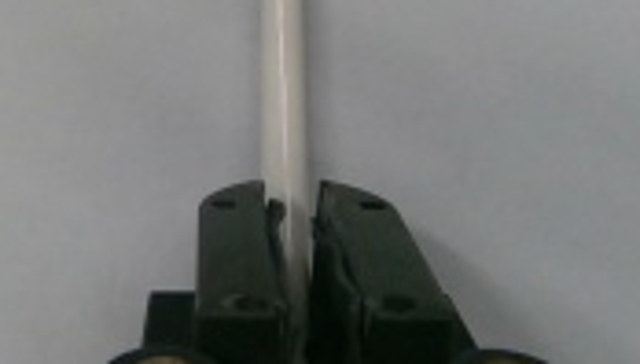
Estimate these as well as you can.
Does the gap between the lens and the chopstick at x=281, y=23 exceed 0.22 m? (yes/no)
no

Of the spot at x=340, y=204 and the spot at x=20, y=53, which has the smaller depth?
spot at x=340, y=204

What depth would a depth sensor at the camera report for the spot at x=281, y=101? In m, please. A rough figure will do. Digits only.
0.12

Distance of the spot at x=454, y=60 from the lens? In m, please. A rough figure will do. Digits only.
0.13

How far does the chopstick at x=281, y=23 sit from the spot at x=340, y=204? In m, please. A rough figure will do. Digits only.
0.04

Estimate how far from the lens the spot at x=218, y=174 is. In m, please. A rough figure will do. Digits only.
0.12

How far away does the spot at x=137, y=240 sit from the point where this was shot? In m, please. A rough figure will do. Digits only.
0.11

